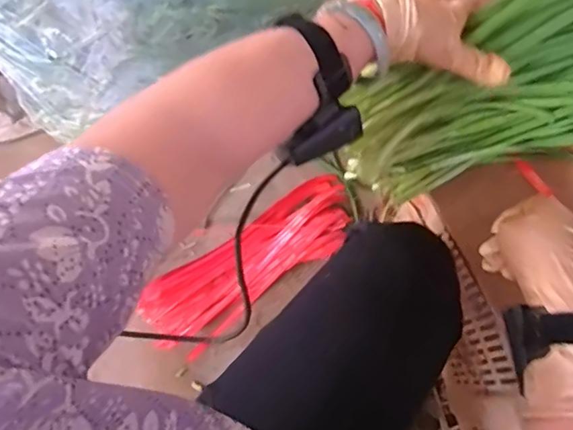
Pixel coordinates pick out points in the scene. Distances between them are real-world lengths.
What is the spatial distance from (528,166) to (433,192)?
9.6cm

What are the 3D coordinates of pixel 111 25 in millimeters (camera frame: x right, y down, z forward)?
(-226, -246, 728)

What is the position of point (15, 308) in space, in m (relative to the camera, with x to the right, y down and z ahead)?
(-0.105, 0.036, 0.225)

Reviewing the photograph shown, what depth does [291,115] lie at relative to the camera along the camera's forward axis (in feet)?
1.235

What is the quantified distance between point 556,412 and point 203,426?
0.712 feet

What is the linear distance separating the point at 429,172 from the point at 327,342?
0.187m

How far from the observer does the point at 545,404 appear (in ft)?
1.096

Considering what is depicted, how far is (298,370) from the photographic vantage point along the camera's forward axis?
508mm

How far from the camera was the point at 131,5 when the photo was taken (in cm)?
70.9

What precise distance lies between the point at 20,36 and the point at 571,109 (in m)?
0.690

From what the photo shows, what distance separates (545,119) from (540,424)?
0.279m

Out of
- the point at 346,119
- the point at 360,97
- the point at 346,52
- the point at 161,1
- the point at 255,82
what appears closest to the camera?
the point at 255,82

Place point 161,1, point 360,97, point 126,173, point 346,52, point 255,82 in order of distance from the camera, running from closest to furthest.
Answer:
point 126,173, point 255,82, point 346,52, point 360,97, point 161,1

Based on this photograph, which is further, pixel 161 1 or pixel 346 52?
pixel 161 1

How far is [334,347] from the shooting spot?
0.507 m

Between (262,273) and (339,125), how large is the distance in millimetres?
514

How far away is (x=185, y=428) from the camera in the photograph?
0.880 ft

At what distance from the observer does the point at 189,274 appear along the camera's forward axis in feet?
3.022

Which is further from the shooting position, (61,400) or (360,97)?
(360,97)

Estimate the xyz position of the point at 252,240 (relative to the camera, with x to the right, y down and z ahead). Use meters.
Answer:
(-0.055, 0.043, 0.923)

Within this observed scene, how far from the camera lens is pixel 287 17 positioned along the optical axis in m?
0.393

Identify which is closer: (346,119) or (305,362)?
(346,119)

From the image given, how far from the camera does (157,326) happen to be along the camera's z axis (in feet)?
2.977
